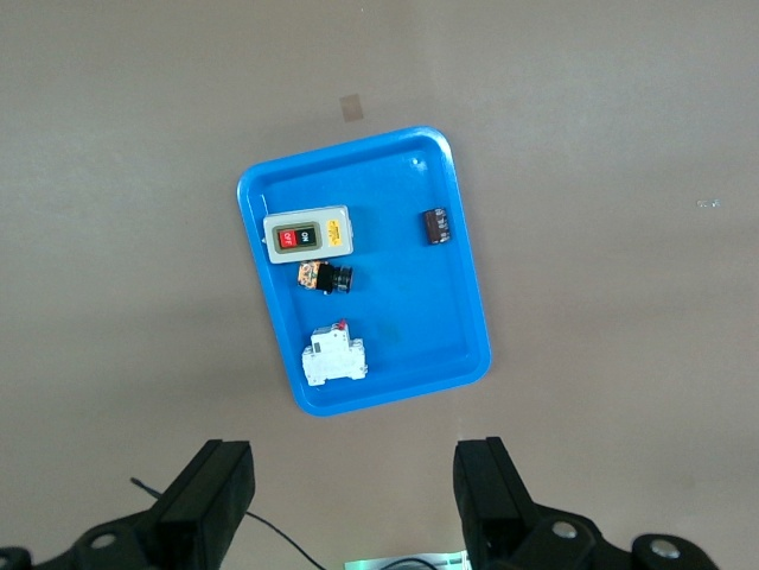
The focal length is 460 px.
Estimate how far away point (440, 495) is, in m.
0.669
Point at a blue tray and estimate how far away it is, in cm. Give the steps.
Location: (412, 303)
Endpoints: (337, 146), (396, 399)
Apparent span = √((396 - 337)² + (399 - 146)²) = 260 px
Actual span ≈ 32.9 cm
Distance = focal length × actual span / apparent span = 460 × 32.9 / 260 = 58.2 cm
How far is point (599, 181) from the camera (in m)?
0.589
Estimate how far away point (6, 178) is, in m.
0.571
